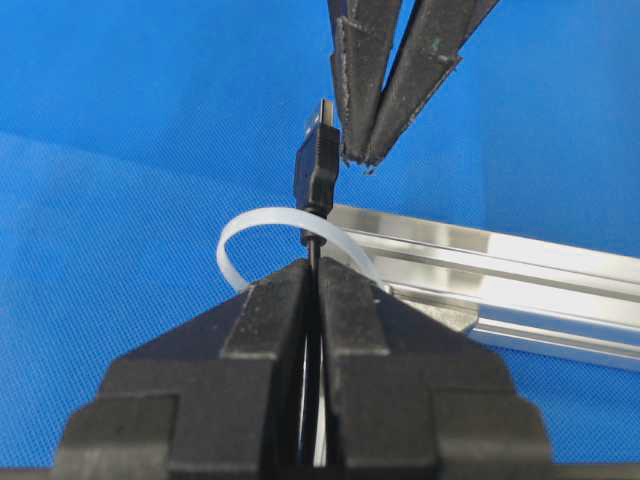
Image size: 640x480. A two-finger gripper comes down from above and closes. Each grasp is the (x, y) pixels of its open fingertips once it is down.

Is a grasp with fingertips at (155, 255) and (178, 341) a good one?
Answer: No

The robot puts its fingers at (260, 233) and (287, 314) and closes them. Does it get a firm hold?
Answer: Yes

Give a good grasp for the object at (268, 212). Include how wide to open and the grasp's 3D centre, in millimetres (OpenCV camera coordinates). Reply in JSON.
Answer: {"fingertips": [[241, 321], [263, 236]], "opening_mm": 27, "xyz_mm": [-17, 7, 171]}

